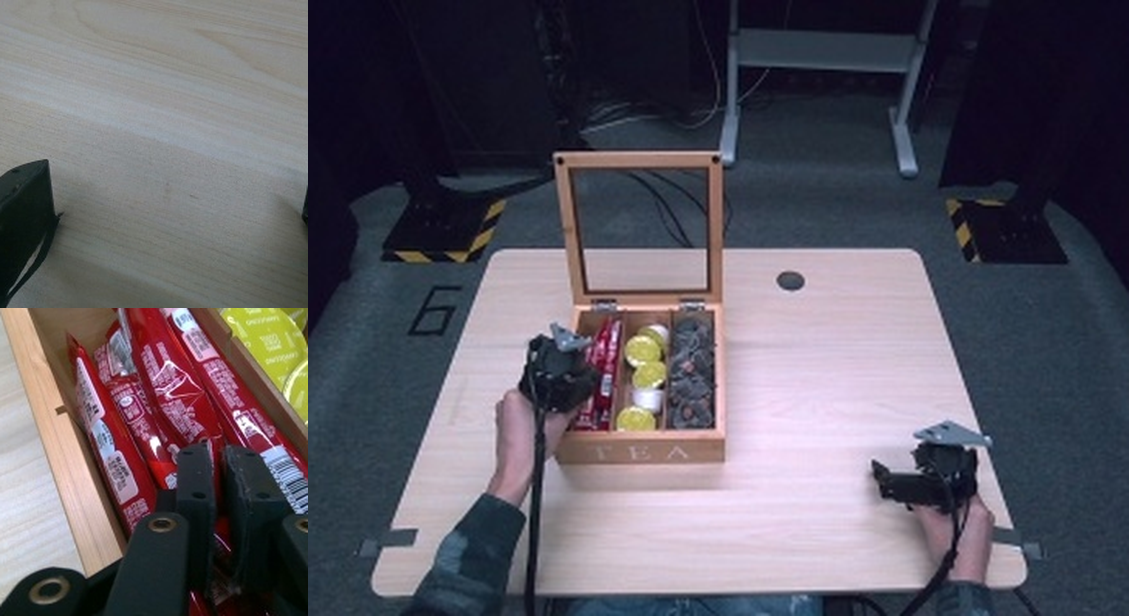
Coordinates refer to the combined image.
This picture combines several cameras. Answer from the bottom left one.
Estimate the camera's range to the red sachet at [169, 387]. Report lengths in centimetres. 12.2 centimetres
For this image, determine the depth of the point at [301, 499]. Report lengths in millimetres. 99 millimetres
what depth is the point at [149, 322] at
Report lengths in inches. 5.3 inches
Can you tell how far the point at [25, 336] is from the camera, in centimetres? 14.6 centimetres
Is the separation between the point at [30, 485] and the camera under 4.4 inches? No
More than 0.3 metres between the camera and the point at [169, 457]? No
